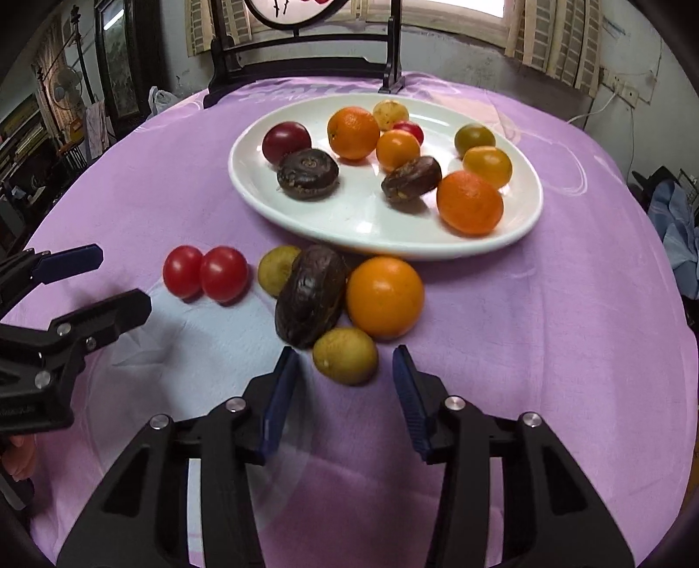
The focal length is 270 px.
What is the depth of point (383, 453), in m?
0.098
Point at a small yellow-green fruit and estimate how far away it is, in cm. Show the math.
Location: (344, 355)
Opposite edges: (321, 337), (374, 375)
Span in the image = √((374 - 321)² + (375 - 337)²) = 65 px
True span ≈ 2.7 cm
Depth = focal length × true span / span in the image = 270 × 2.7 / 65 = 11.2 cm
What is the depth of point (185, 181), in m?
0.217
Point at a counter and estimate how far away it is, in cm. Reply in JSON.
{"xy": [545, 331], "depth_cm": 12.2}
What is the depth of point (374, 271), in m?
0.112
